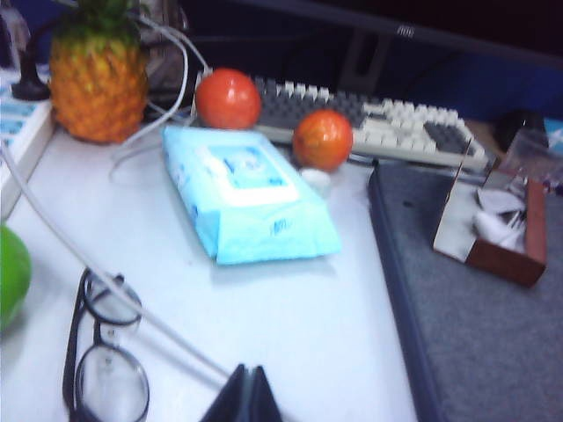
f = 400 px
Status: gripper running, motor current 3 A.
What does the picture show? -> A cluttered white desk with a keyboard, a light blue packet, glasses, a pineapple and other round fruit-like items, a small open box and part of a monitor.
Tell me the distance between the camera and the white desk @ 289,335. Answer in a sentence. -> The depth is 29.1 centimetres.
Looking at this photo, would you say the spot at pixel 150,66 is nearer to the camera than the spot at pixel 80,317? -> No.
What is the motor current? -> The motor current is 3 A.
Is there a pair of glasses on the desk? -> Yes, at the lower left.
